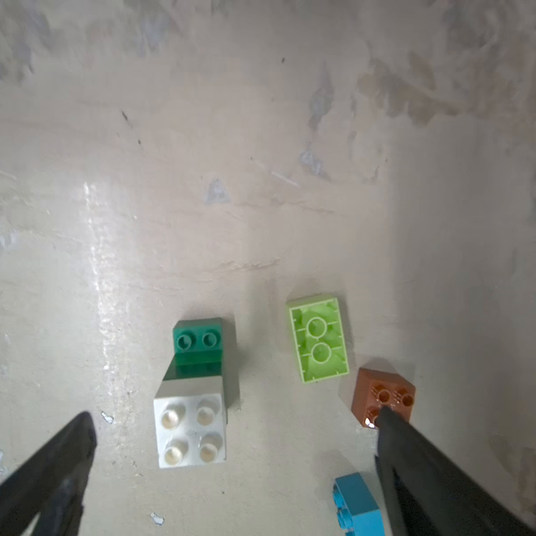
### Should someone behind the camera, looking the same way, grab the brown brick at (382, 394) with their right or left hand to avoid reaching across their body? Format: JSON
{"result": "right"}

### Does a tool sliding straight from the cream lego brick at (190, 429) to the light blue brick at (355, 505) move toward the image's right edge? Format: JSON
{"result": "yes"}

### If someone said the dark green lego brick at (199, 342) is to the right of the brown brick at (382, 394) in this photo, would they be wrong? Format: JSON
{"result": "yes"}

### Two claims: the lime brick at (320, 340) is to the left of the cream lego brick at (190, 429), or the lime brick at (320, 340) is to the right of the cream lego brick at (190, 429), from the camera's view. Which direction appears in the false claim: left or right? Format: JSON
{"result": "left"}

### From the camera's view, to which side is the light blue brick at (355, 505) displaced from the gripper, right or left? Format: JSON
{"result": "right"}

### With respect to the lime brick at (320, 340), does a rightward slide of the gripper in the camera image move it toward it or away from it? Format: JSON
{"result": "toward it"}

